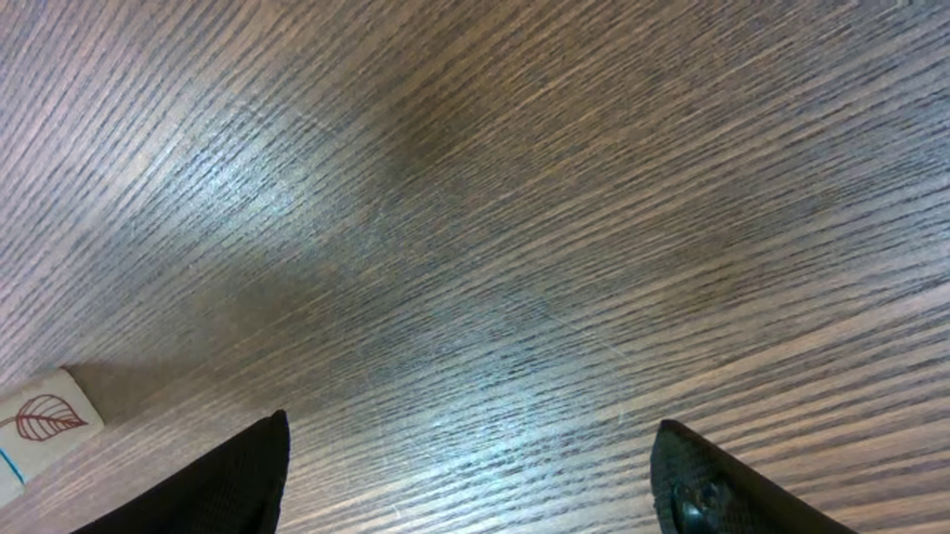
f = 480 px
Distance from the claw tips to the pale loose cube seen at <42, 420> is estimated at 18.1 cm.
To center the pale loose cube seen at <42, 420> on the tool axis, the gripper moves 16.0 cm left and 5.5 cm down.
